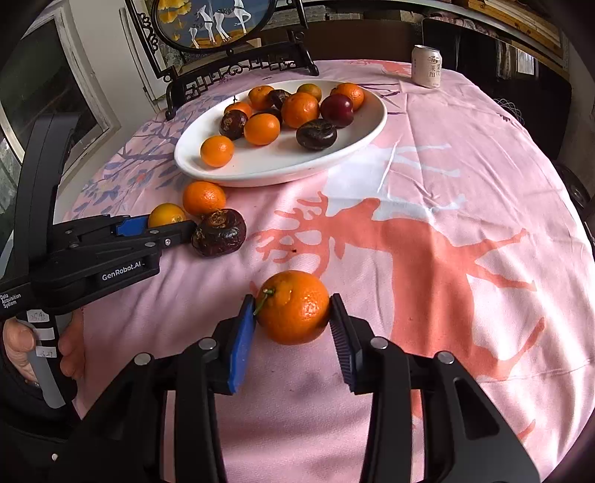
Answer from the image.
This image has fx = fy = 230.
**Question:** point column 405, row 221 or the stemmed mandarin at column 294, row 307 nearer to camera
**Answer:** The stemmed mandarin at column 294, row 307 is nearer.

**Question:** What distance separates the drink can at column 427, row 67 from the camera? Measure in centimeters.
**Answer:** 28.5 cm, roughly.

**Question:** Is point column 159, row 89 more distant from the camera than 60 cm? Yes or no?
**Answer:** Yes

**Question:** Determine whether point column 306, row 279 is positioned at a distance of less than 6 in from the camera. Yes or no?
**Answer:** Yes

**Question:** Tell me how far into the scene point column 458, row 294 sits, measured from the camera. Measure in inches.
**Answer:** It's about 4.5 in away.

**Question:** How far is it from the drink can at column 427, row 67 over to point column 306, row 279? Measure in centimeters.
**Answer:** It comes to 46.7 cm.

